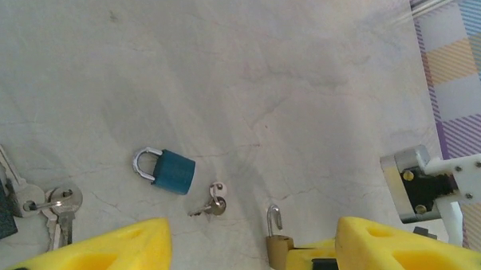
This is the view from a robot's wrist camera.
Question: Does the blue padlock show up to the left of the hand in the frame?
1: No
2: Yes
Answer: 2

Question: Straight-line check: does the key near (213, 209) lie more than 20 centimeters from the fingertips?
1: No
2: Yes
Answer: 1

